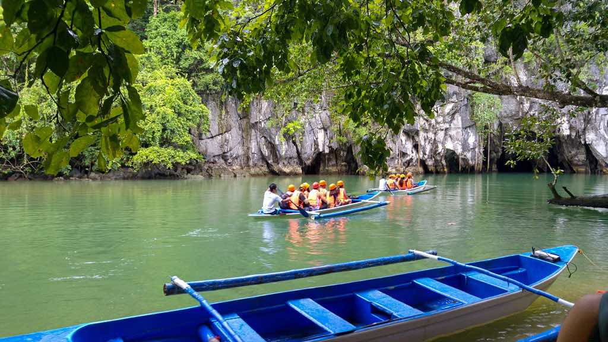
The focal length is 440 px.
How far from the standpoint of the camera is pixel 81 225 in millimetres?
9703

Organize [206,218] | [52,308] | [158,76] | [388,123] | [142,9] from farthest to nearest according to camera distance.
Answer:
[158,76]
[206,218]
[52,308]
[388,123]
[142,9]

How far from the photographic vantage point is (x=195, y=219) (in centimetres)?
1054

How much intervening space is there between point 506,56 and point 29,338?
10.7ft

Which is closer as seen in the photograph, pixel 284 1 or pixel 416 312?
pixel 284 1

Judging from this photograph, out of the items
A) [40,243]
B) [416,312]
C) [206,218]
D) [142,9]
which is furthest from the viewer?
[206,218]

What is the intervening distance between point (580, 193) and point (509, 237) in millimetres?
11104

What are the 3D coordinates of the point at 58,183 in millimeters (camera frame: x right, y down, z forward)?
(-11601, 603, 21000)

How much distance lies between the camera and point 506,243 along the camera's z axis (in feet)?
26.2

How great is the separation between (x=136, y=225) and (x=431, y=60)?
8226 millimetres

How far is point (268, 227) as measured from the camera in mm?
9602

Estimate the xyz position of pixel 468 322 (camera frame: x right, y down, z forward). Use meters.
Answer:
(1.50, 1.38, 4.06)

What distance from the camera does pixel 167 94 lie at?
2389 cm

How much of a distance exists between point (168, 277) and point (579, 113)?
29586mm

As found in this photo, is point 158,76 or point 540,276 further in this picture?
point 158,76

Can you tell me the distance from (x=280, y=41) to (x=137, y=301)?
3.44 meters

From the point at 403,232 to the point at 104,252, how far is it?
221 inches

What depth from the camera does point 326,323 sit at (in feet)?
11.2

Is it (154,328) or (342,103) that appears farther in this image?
(342,103)

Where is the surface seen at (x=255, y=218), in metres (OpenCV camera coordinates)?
(-1.16, 1.14, 10.61)

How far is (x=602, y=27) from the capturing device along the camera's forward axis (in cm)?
715

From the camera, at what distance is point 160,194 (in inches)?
648

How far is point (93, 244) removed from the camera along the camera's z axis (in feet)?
25.7
